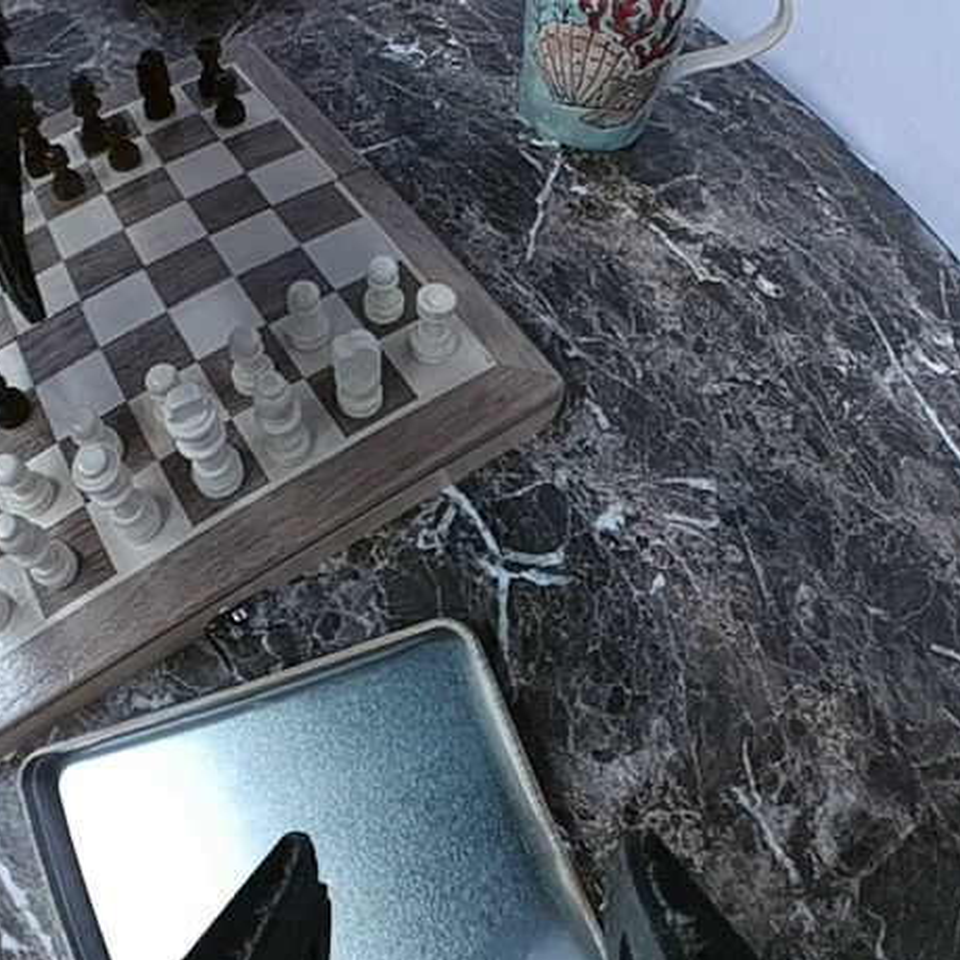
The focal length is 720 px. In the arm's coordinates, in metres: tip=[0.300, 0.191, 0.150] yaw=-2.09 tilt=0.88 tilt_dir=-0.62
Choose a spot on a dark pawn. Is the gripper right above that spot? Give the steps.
Dark pawn: at (9, 406)
Where the gripper would land: (418, 833)
Gap right in the picture ~ -0.158 m
Gap up in the picture ~ 0.134 m
Picture right, in the arm's axes = (cos(yaw), sin(yaw)) = (cos(-2.09), sin(-2.09)) = (-0.496, -0.868)
Picture up, in the arm's axes = (-sin(yaw), cos(yaw)) = (0.868, -0.496)
Move = gap right * picture right + gap up * picture up = -0.158 * (-0.496, -0.868) + 0.134 * (0.868, -0.496) = (0.195, 0.071) m
New position = tip + move = (0.300, 0.191) + (0.195, 0.071) = (0.495, 0.262) m
Distance to move = sqrt(0.195**2 + 0.071**2) = 0.208 m
Lined up (within 0.02 m)? 0.208 >= 0.02, so no
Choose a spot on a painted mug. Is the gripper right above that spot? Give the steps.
Painted mug: at (599, 57)
Where the gripper would land: (418, 833)
Gap right in the picture ~ 0.072 m
Gap up in the picture ~ 0.329 m
Picture right, in the arm's axes = (cos(yaw), sin(yaw)) = (cos(-2.09), sin(-2.09)) = (-0.496, -0.868)
Picture up, in the arm's axes = (-sin(yaw), cos(yaw)) = (0.868, -0.496)
Move = gap right * picture right + gap up * picture up = 0.072 * (-0.496, -0.868) + 0.329 * (0.868, -0.496) = (0.250, -0.226) m
New position = tip + move = (0.300, 0.191) + (0.250, -0.226) = (0.550, -0.035) m
Distance to move = sqrt(0.250**2 + (-0.226)**2) = 0.337 m
Lined up (within 0.02 m)? 0.337 >= 0.02, so no
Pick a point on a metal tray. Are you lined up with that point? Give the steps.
Metal tray: at (381, 747)
Where the gripper would land: (418, 833)
Gap right in the picture ~ -0.013 m
Gap up in the picture ~ 0.028 m
Picture right, in the arm's axes = (cos(yaw), sin(yaw)) = (cos(-2.09), sin(-2.09)) = (-0.496, -0.868)
Picture up, in the arm's axes = (-sin(yaw), cos(yaw)) = (0.868, -0.496)
Move = gap right * picture right + gap up * picture up = -0.013 * (-0.496, -0.868) + 0.028 * (0.868, -0.496) = (0.031, -0.003) m
New position = tip + move = (0.300, 0.191) + (0.031, -0.003) = (0.331, 0.188) m
Distance to move = sqrt(0.031**2 + (-0.003)**2) = 0.031 m
Lined up (within 0.02 m)? 0.031 >= 0.02, so no
